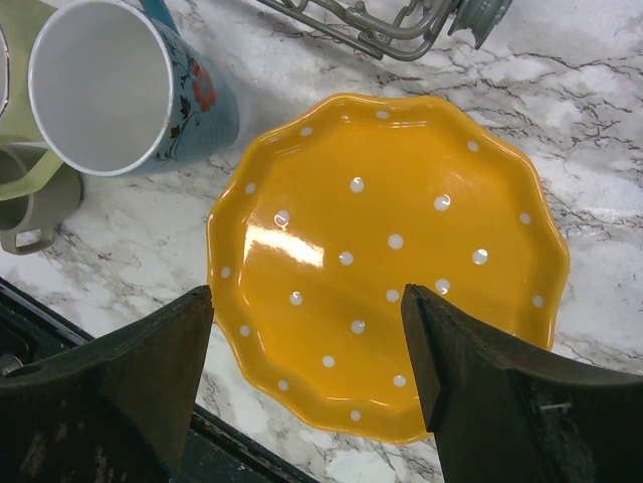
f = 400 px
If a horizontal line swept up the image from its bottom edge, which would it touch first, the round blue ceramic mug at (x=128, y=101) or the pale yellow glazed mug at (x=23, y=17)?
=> the round blue ceramic mug
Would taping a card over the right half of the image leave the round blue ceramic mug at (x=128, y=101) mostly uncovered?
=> yes
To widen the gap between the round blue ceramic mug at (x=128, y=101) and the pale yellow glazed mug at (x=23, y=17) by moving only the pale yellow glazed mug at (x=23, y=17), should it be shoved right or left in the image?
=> left
